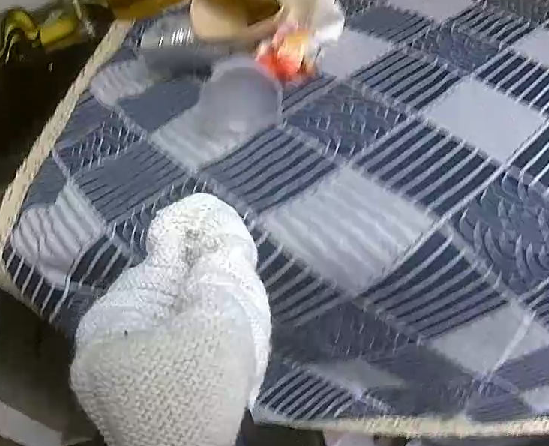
**Question:** Which would the camera see as farther away: the surface at (11, 417) or the surface at (391, 217)?
A) the surface at (391, 217)
B) the surface at (11, 417)
**Answer:** B

**Question:** Let me know the depth of the surface at (480, 101).
A) 146.1 centimetres
B) 32.1 centimetres
C) 68.4 centimetres
**Answer:** B

**Question:** Which one is less deep in the scene, the surface at (472, 324) or the surface at (198, 300)?
A) the surface at (198, 300)
B) the surface at (472, 324)
**Answer:** A

**Question:** I'm trying to tell which is farther from the camera, the surface at (504, 9) or the surface at (256, 130).
A) the surface at (256, 130)
B) the surface at (504, 9)
**Answer:** B

**Question:** how far away is the surface at (198, 300) from the surface at (11, 417)
A) 108.2 centimetres
B) 51.2 centimetres
**Answer:** A

